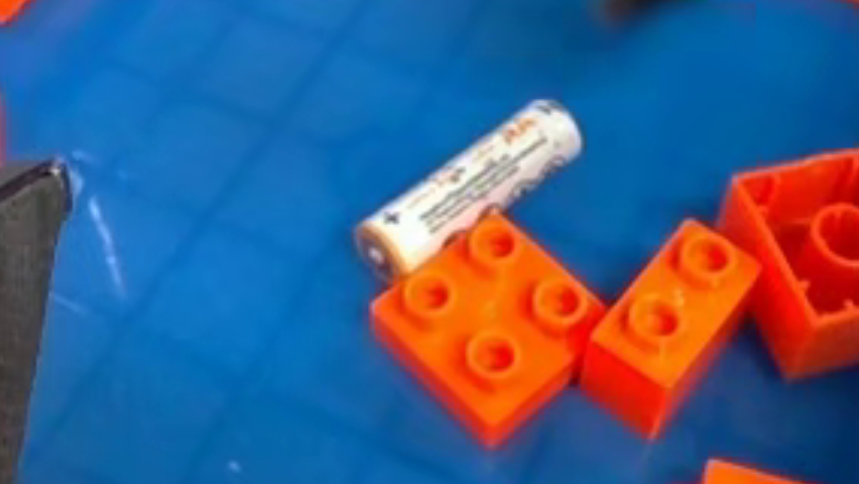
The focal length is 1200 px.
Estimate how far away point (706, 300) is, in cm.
19.0
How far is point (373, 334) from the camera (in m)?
0.21
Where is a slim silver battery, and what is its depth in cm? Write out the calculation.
Position in the image: (539, 137)
Edge pixels: (369, 259), (572, 118)
Span in the image = √((572 − 369)² + (259 − 118)²) = 247 px
Actual span ≈ 4.7 cm
Depth = focal length × actual span / span in the image = 1200 × 4.7 / 247 = 22.8 cm
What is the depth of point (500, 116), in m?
0.24
